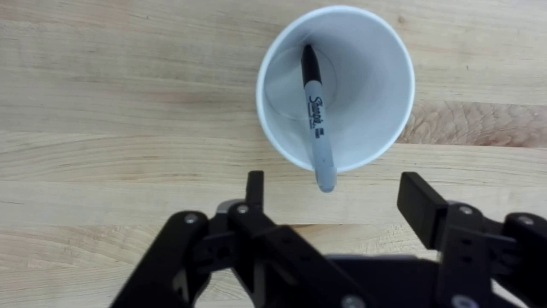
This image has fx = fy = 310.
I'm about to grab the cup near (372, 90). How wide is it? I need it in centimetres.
8.7 centimetres

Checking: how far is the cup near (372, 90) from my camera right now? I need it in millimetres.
210 millimetres

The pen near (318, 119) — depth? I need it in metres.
0.190 metres

